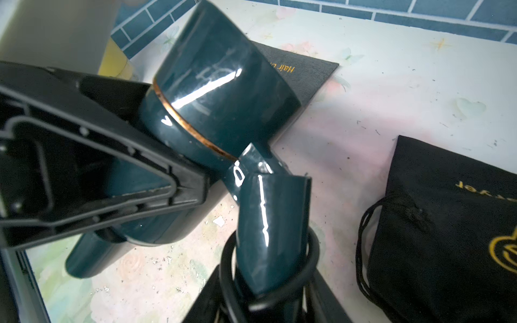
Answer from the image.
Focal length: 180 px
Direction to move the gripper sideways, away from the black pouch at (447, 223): left.
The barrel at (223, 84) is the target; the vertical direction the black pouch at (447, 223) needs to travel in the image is up.
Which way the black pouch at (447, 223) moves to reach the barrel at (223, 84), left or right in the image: left.
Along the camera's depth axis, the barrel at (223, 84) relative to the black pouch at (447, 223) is closer.
